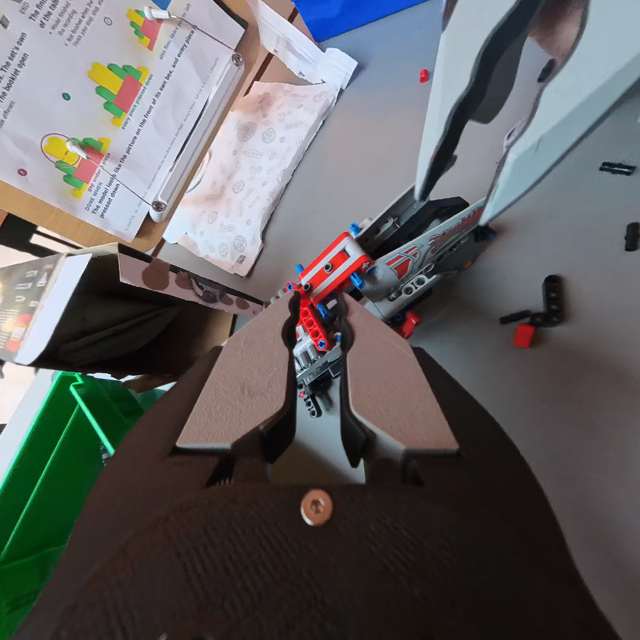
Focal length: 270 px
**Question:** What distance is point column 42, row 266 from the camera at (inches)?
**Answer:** 9.0in.

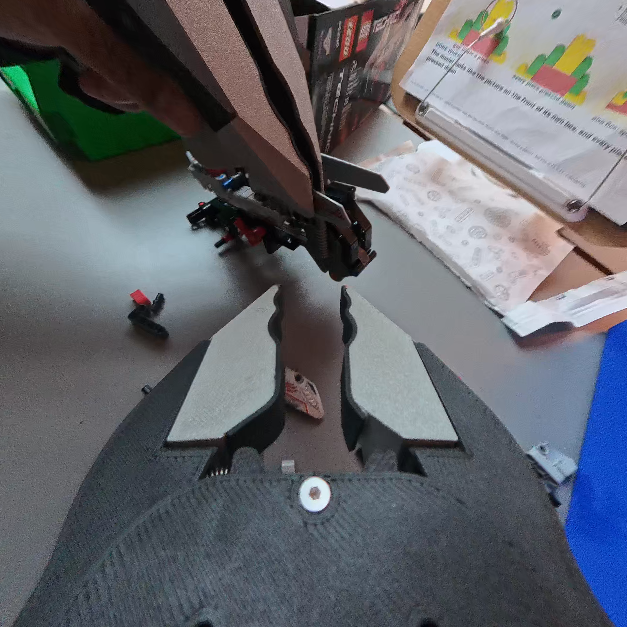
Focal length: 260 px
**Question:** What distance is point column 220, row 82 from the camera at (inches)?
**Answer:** 3.8in.

